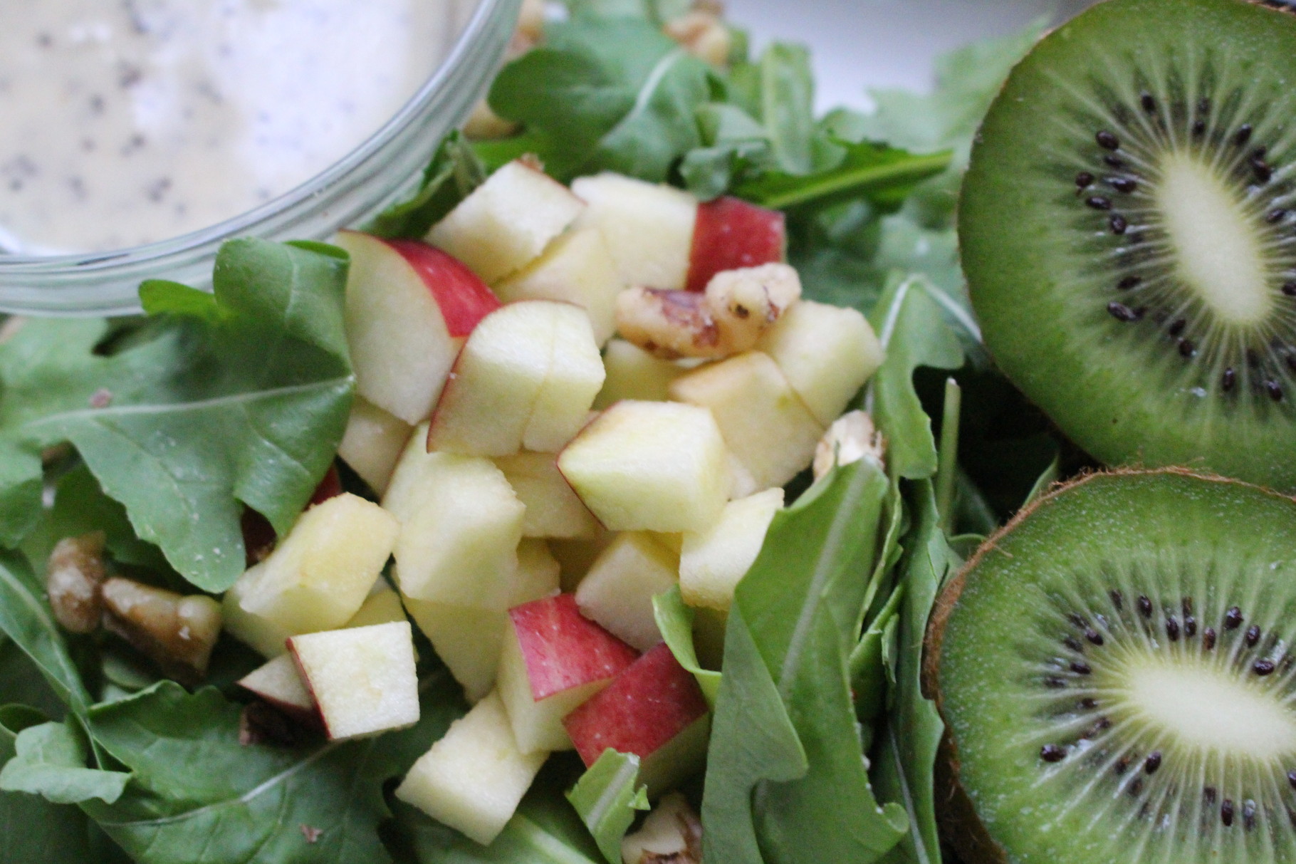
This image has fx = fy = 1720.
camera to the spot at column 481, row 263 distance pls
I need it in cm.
17.8

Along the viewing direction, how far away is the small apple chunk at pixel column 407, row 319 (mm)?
169

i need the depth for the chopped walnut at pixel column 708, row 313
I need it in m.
0.173

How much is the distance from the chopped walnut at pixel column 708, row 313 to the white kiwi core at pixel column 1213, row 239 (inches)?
1.9

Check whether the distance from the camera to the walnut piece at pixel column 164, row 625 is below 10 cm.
No.

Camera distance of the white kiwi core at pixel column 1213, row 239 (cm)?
16.4

